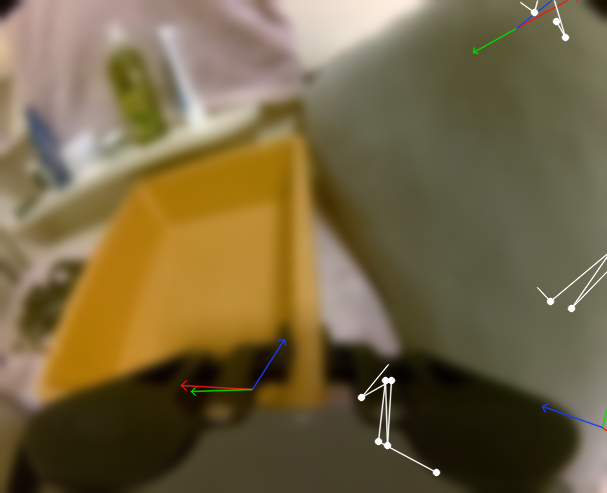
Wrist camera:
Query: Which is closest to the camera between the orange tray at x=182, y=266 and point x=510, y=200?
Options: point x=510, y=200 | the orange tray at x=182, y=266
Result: point x=510, y=200
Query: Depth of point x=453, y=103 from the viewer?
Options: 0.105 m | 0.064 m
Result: 0.105 m
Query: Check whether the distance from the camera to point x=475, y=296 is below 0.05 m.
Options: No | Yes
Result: No
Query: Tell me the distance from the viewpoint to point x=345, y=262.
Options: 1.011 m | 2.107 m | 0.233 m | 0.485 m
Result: 0.233 m
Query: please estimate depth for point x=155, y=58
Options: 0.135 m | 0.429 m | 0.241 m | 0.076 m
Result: 0.241 m
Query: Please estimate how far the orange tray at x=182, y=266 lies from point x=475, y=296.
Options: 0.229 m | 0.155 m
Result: 0.229 m
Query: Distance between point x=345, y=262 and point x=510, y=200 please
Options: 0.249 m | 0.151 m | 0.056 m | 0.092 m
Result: 0.151 m
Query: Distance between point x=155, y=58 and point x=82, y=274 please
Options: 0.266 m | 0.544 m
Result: 0.266 m
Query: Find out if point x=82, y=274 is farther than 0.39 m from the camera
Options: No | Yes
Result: No
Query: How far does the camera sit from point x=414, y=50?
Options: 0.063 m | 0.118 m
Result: 0.118 m
